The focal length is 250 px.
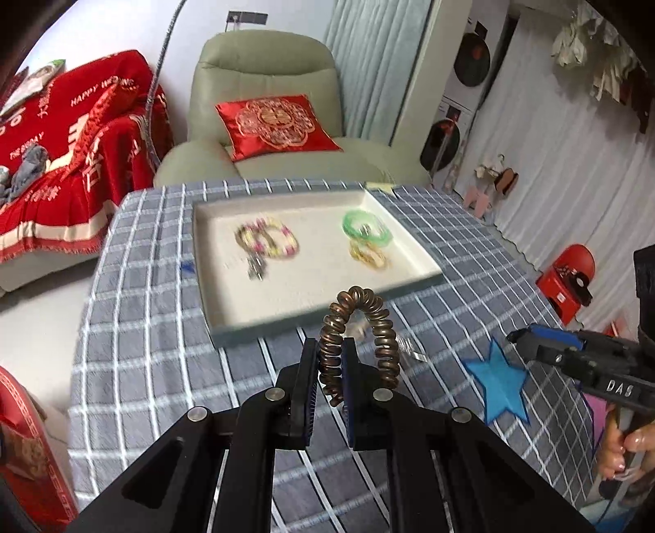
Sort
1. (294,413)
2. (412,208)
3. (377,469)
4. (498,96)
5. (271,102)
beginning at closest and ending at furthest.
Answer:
1. (294,413)
2. (377,469)
3. (412,208)
4. (271,102)
5. (498,96)

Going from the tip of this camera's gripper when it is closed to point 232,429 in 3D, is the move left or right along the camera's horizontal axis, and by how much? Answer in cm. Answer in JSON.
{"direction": "left", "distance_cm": 3.1}

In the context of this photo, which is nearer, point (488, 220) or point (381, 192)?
point (381, 192)

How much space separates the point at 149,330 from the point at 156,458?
20.6 centimetres

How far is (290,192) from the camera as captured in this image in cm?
37.1

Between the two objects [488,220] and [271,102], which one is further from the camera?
[488,220]

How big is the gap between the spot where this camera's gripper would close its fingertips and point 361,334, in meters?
0.13

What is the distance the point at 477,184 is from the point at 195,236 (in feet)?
8.23

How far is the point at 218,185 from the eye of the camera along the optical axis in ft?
1.33

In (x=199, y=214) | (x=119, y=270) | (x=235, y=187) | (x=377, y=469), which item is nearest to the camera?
(x=377, y=469)

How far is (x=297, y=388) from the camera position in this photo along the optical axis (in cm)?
8.4

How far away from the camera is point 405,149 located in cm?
126.5

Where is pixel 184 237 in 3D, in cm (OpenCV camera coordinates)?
(-19.9, -5.9, 30.1)

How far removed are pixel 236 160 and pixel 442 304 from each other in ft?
2.61

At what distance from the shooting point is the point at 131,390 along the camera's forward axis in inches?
6.23

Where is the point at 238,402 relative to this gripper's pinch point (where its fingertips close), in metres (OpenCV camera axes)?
(-0.076, 0.066, 0.053)

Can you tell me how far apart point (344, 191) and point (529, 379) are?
420mm

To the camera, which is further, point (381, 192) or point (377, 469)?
point (381, 192)

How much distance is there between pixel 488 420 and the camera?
0.21m

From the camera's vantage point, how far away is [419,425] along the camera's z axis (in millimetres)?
63

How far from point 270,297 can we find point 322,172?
604 millimetres

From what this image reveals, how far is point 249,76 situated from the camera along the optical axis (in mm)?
847

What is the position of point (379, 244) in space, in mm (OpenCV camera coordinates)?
(73, -53, 367)

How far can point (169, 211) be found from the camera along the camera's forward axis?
33.2cm

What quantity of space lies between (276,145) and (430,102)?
0.94 metres

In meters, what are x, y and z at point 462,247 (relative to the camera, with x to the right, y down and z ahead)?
(0.255, -0.063, 0.437)

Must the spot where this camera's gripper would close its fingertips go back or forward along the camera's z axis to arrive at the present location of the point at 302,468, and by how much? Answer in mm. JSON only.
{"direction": "forward", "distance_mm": 26}
